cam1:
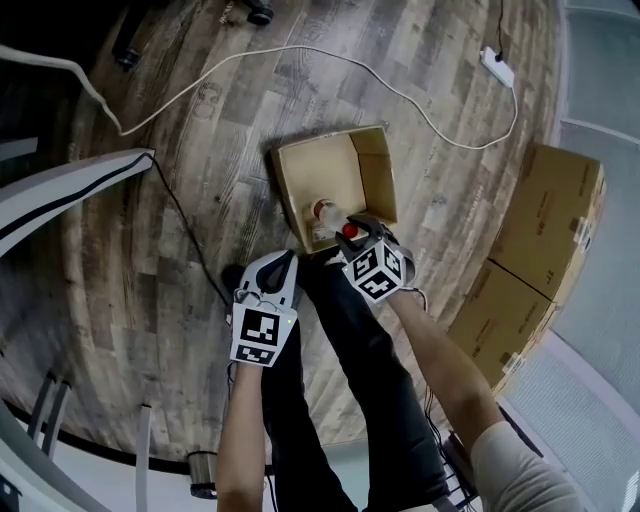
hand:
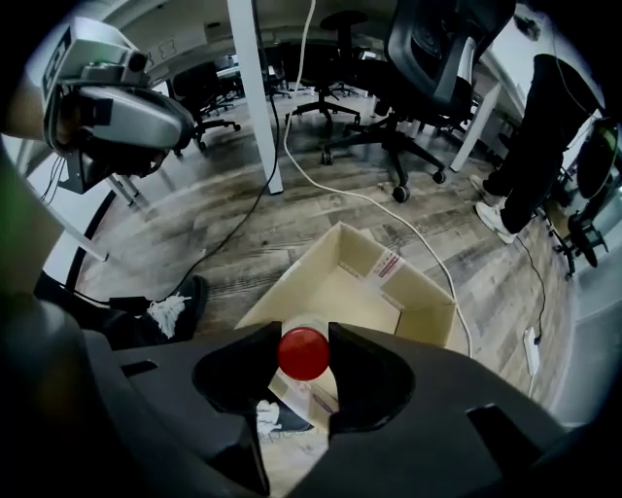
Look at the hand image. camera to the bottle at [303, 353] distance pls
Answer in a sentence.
The camera sees the bottle at [303, 353] at a depth of 8.4 centimetres.

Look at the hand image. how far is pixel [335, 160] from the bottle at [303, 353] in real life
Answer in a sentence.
The distance of the bottle at [303, 353] from pixel [335, 160] is about 81.9 centimetres.

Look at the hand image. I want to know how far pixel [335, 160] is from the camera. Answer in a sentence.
From where the picture was taken, pixel [335, 160] is about 68.8 centimetres away.

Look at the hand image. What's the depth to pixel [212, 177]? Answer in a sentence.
Along the camera's viewing axis, pixel [212, 177] is 67.0 centimetres out.

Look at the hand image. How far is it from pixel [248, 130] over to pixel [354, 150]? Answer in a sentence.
As the crow flies, pixel [248, 130] to pixel [354, 150] is 94.5 centimetres.

